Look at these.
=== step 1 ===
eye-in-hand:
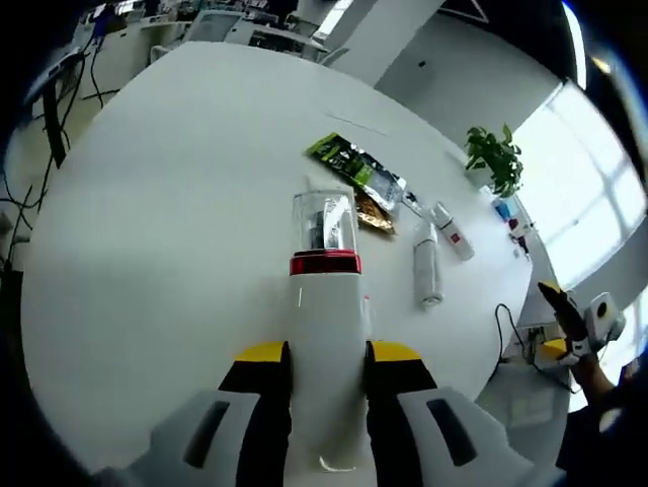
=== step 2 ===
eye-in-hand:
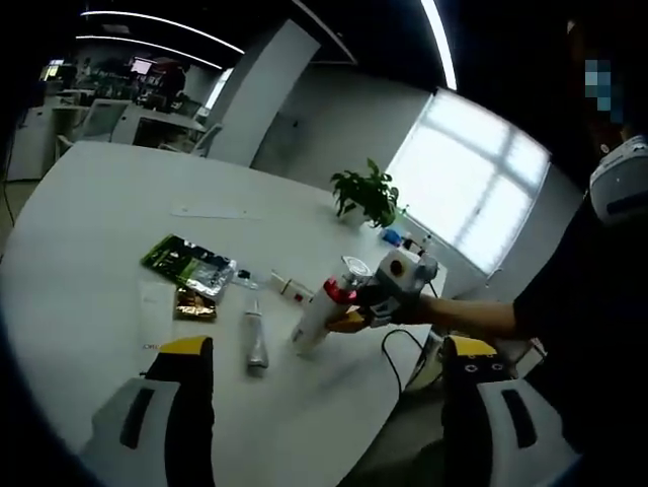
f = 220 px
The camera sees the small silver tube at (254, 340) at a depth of 24.2 centimeters.
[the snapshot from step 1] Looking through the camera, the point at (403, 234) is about 29.0 centimeters away.
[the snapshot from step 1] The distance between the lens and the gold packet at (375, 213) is 27.1 centimeters.
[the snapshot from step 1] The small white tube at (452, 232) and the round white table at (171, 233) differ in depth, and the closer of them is the round white table.
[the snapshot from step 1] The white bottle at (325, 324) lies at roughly 9.1 centimeters from the camera.
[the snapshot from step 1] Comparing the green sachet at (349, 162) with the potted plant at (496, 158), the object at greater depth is the potted plant.
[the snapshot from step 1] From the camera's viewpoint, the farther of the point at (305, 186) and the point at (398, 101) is the point at (398, 101).
